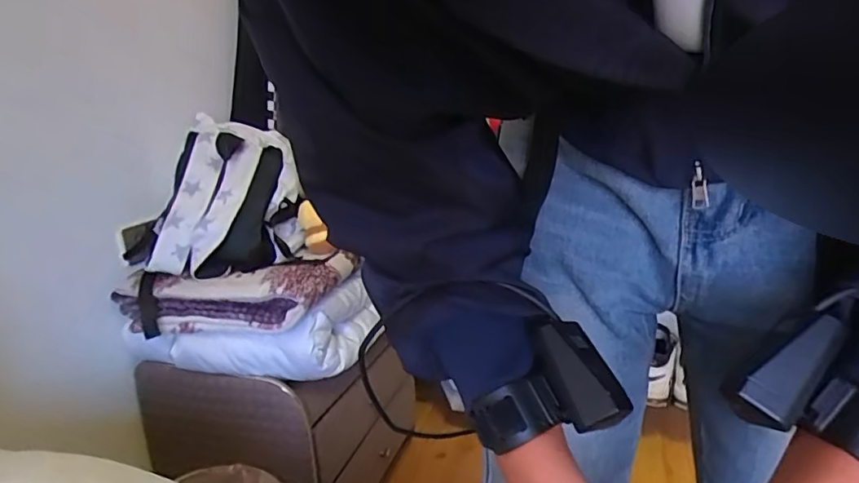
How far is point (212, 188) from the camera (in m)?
0.950
